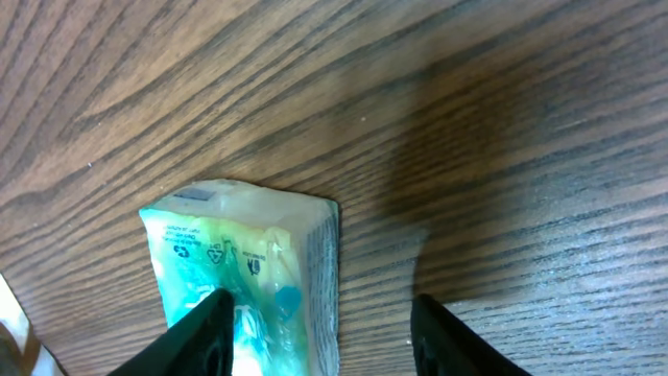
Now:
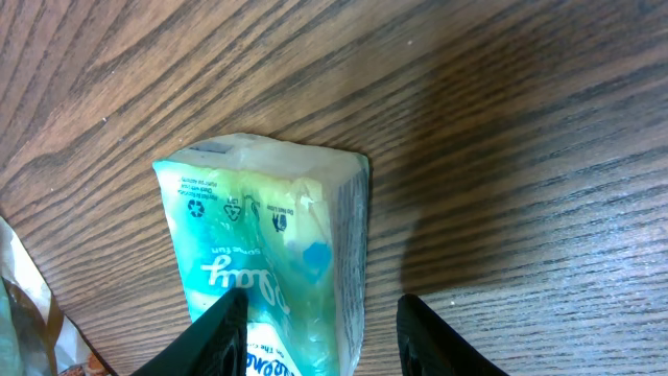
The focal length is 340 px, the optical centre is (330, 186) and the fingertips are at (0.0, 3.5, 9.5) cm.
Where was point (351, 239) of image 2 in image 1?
[321, 278]
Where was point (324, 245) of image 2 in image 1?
[293, 289]
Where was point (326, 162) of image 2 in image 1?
[296, 210]
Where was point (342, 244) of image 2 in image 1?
[313, 284]
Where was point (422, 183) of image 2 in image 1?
[392, 231]
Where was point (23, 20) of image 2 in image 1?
[15, 73]
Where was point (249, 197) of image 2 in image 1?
[229, 242]
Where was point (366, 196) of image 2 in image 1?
[336, 238]
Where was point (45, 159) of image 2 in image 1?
[30, 197]
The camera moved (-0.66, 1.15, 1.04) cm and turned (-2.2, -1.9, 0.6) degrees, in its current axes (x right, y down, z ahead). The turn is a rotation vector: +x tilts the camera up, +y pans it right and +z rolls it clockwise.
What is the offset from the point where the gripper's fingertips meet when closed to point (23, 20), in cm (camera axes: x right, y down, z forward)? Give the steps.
Same point in image 1: (15, 73)
Lens distortion: small
Corrected for the turn = (15, 73) rotated by (2.2, 1.9, -0.6) degrees = (30, 65)
Shift in y = 65 - 20 = 45 px
Pixels from centre = 65 - 186 = -121 px
Depth = (focal length · move down - pixels from centre · move ahead) / shift = (340 · 1.15 - (-121) · 1.04) / 45 = (391 - (-125.84)) / 45 = 516.84 / 45 = 11.5 cm
Right of the camera = (x - centre x) · depth / focal length = (23 - 330) · 11.5 / 340 = -10.4 cm
Down from the camera = (y - centre y) · depth / focal length = (20 - 186) · 11.5 / 340 = -5.6 cm
From the fingertips = (right, down, depth) - fingertips = (-10.4, -5.6, 11.5) - (0.0, 3.5, 9.5) = (-10.4, -9.1, 2.0) cm
Between the fingers? no
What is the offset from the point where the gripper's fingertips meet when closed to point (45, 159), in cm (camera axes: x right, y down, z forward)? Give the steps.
Same point in image 1: (30, 197)
Lens distortion: small
Corrected for the turn = (30, 197) rotated by (2.2, 1.9, -0.6) degrees = (50, 187)
Shift in y = 187 - 159 = 28 px
Pixels from centre = 187 - 186 = 1 px
Depth = (focal length · move down - pixels from centre · move ahead) / shift = (340 · 1.15 - 1 · 1.04) / 28 = (391 - 1.04) / 28 = 389.96 / 28 = 13.9 cm
Right of the camera = (x - centre x) · depth / focal length = (45 - 330) · 13.9 / 340 = -11.7 cm
Down from the camera = (y - centre y) · depth / focal length = (159 - 186) · 13.9 / 340 = -1.1 cm
From the fingertips = (right, down, depth) - fingertips = (-11.7, -1.1, 13.9) - (0.0, 3.5, 9.5) = (-11.7, -4.6, 4.4) cm
Between the fingers? no
